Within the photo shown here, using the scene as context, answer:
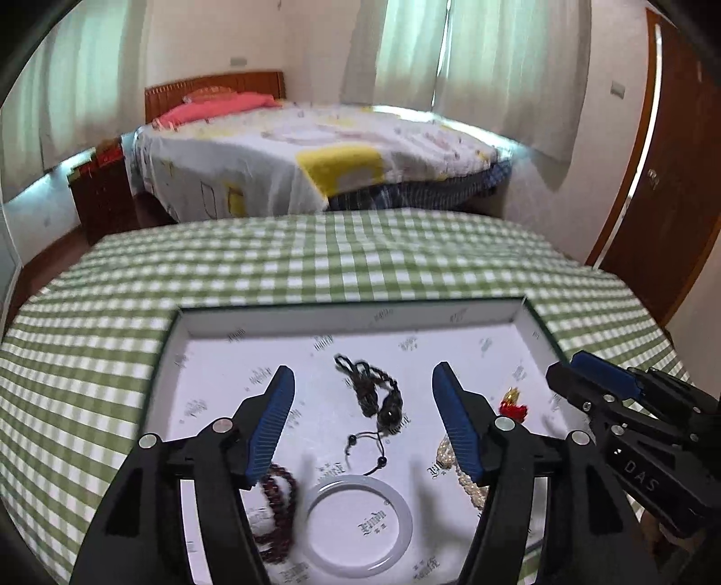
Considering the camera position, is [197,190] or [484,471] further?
[197,190]

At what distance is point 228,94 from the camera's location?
4.693 ft

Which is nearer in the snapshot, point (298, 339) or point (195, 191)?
point (298, 339)

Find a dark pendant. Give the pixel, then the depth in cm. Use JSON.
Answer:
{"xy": [390, 416], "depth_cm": 17.9}

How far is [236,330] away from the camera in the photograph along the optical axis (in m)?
0.218

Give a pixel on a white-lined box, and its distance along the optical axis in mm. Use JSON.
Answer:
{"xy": [189, 324], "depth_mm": 204}

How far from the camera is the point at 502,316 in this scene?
26.1 centimetres

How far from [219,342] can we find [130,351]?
103mm

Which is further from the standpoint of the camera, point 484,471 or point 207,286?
point 207,286

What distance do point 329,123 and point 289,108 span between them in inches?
43.19

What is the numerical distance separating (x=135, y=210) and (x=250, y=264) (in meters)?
2.026

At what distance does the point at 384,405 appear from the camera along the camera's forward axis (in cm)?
18.2

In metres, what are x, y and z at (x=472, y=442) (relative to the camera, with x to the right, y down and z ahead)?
(0.033, 0.044, 0.072)

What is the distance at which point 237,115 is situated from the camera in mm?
1273

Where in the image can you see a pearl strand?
[469,482]

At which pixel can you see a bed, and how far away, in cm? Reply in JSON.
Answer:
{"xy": [316, 153], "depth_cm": 45.9}

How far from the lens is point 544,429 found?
0.179 m

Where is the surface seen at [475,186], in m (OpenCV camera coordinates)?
(0.511, -0.527, 1.121)

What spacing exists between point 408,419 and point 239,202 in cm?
59.0

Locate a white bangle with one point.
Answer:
(358, 522)

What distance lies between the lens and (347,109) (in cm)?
144.8

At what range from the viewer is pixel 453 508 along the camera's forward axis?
137 mm

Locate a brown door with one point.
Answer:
[667, 180]
